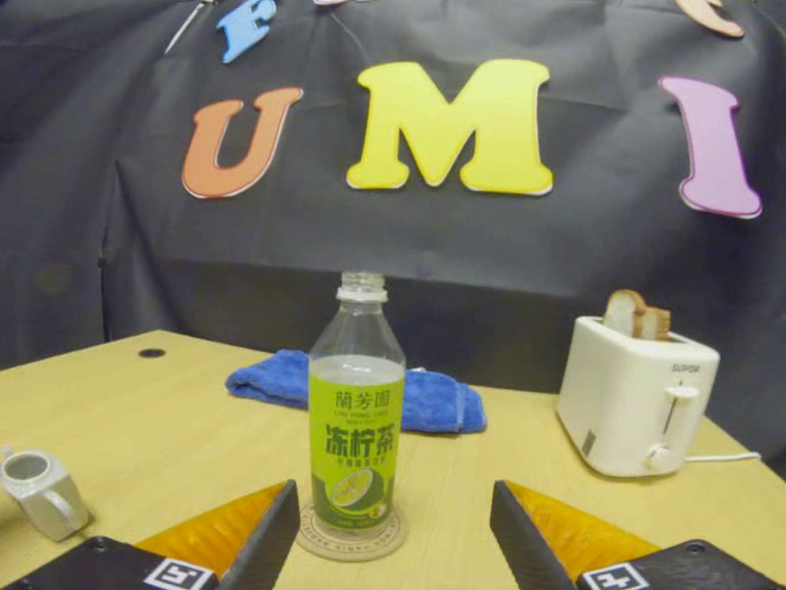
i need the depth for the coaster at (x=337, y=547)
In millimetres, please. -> 220 millimetres.
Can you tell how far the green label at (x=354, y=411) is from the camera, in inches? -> 7.8 inches.
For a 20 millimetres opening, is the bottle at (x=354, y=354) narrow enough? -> No.
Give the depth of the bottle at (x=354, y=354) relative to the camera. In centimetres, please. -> 20.2 centimetres.
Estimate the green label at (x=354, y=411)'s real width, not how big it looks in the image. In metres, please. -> 0.050 metres.
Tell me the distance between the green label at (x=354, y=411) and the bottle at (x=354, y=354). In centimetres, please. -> 3.4 centimetres.
